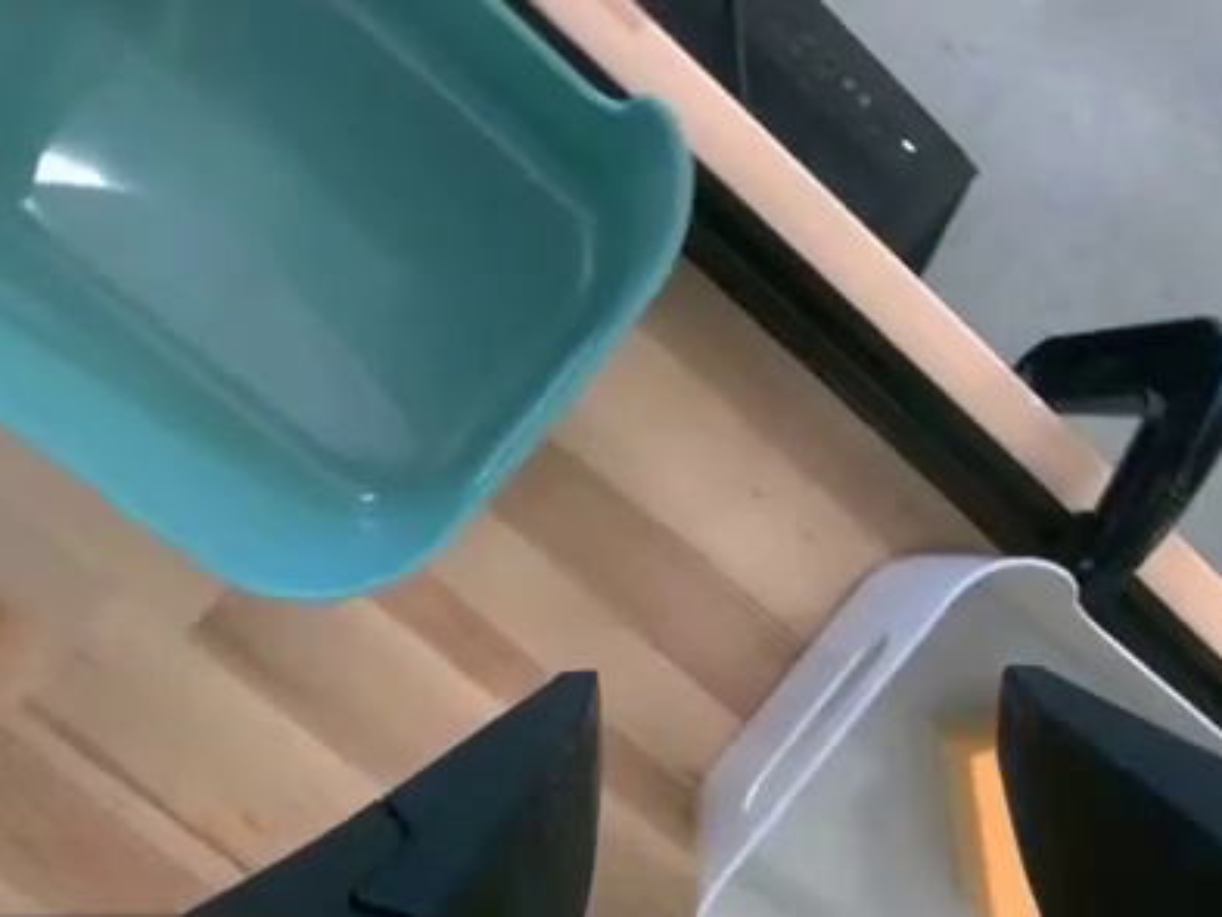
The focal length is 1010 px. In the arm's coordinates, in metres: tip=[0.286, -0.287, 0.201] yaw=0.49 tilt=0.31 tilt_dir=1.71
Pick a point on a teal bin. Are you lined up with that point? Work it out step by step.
Teal bin: at (234, 256)
Going straight down, the gripper lands at: (672, 552)
Offset right in the image ≈ -0.127 m
Offset up in the image ≈ 0.087 m
Image right, in the arm's axes = (cos(yaw), sin(yaw)) = (cos(0.49), sin(0.49)) = (0.882, 0.471)
Image up, in the arm's axes = (-sin(yaw), cos(yaw)) = (-0.471, 0.882)
Move = offset right * image right + offset up * image up = -0.127 * (0.882, 0.471) + 0.087 * (-0.471, 0.882) = (-0.153, 0.017) m
Target = tip + move = (0.286, -0.287) + (-0.153, 0.017) = (0.133, -0.270) m
Length of the move = sqrt((-0.153)^2 + 0.017^2) = 0.154 m
Lined up (within 0.02 m)? 0.154 >= 0.02, so no
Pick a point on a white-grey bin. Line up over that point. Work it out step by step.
White-grey bin: at (884, 878)
Going straight down, the gripper lands at: (672, 552)
Offset right in the image ≈ 0.074 m
Offset up in the image ≈ -0.113 m
Image right, in the arm's axes = (cos(yaw), sin(yaw)) = (cos(0.49), sin(0.49)) = (0.882, 0.471)
Image up, in the arm's axes = (-sin(yaw), cos(yaw)) = (-0.471, 0.882)
Move = offset right * image right + offset up * image up = 0.074 * (0.882, 0.471) + (-0.113) * (-0.471, 0.882) = (0.118, -0.065) m
Target = tip + move = (0.286, -0.287) + (0.118, -0.065) = (0.404, -0.352) m
Length of the move = sqrt(0.118^2 + (-0.065)^2) = 0.135 m
Lined up to begin with (within 0.02 m)? 0.135 >= 0.02, so no
